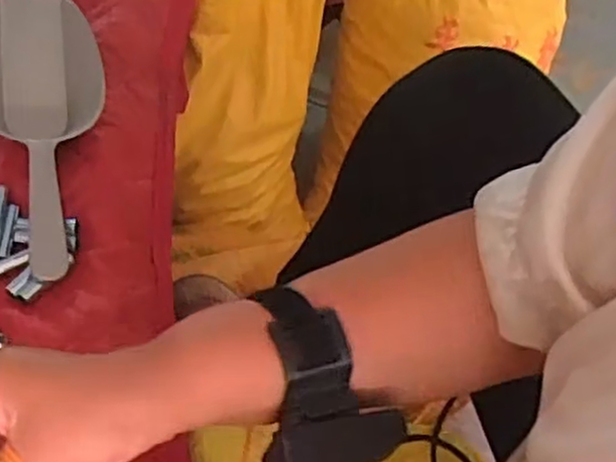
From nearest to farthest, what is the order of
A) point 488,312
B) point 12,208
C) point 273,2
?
point 488,312 → point 12,208 → point 273,2

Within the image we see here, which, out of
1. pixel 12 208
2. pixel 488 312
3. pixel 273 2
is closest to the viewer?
pixel 488 312

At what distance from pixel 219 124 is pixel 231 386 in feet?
1.94

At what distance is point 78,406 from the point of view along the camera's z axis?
309mm

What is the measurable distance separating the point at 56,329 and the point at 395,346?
222mm

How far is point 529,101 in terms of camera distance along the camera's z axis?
559mm

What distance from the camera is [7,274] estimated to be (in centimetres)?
49.4

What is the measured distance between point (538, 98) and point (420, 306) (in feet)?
0.81

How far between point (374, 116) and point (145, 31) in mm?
291

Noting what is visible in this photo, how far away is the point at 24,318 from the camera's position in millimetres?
461

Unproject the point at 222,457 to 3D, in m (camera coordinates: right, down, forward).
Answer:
(-0.056, 0.143, 0.459)

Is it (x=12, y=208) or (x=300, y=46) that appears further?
(x=300, y=46)

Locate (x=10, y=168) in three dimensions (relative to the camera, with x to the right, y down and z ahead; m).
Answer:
(-0.231, -0.048, 0.536)

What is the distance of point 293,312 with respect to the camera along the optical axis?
1.201 feet

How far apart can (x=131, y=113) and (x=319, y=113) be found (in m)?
0.74

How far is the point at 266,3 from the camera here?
2.911 feet

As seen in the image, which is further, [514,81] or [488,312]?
[514,81]

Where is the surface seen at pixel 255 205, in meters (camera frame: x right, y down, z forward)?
(-0.077, -0.037, 1.011)

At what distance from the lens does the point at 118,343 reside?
46.2 cm

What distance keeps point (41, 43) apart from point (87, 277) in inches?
8.94

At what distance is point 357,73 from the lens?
1016 millimetres

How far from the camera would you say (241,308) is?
371mm
